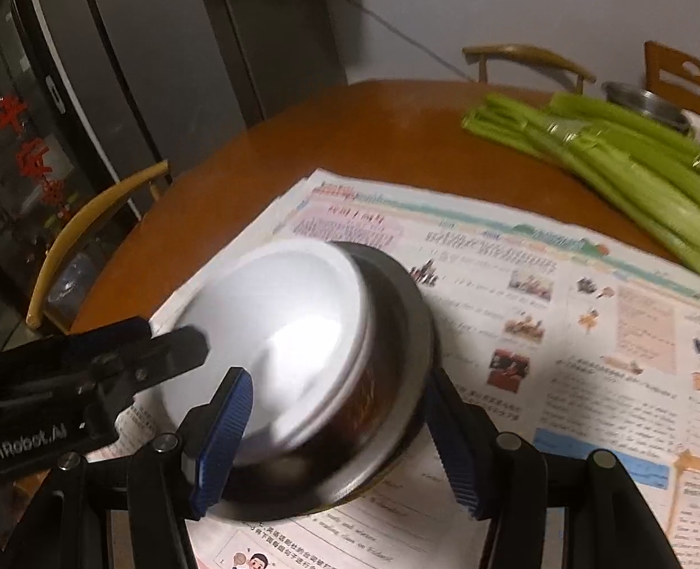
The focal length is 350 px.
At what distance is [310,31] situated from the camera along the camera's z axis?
974mm

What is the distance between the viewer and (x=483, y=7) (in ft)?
2.807

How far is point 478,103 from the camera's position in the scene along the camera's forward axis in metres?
0.479

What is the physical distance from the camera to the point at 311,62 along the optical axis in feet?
3.402

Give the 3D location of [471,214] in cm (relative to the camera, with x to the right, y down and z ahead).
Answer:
(11.0, -6.3, 29.5)

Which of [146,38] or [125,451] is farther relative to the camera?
[146,38]

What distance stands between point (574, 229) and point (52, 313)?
0.807 m

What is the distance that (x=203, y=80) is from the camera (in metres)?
0.749

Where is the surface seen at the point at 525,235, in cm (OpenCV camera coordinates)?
(14.9, -4.2, 26.7)

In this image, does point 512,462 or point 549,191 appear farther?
point 549,191

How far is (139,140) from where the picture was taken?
3.403ft

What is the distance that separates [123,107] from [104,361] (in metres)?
1.283

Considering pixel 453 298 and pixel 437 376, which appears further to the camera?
pixel 453 298

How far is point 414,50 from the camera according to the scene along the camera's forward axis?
108.9 cm

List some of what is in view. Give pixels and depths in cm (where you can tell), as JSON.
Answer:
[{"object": "metal basin", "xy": [647, 106]}, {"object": "dark refrigerator", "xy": [155, 24], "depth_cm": 62.7}]

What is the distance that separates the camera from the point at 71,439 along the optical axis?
67 millimetres

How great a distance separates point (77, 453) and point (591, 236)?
1.160 feet

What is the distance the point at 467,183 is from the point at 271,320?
0.849ft
